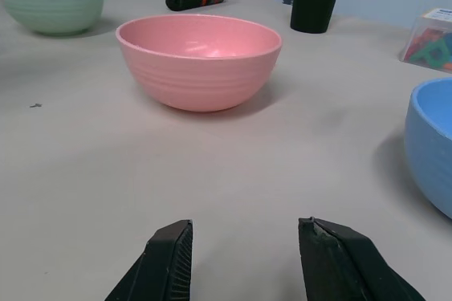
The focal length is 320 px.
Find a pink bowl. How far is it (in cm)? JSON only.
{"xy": [204, 70], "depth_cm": 20.8}
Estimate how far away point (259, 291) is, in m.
0.13
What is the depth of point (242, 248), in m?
0.15
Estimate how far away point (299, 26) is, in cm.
49.4
